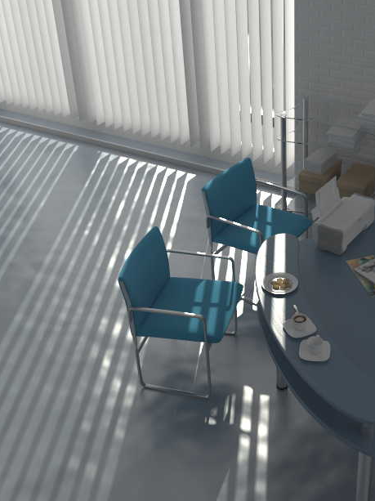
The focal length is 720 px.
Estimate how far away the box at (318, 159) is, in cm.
514.7
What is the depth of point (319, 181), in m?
5.13
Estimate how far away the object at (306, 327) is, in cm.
290.4
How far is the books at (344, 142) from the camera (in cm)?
499.6
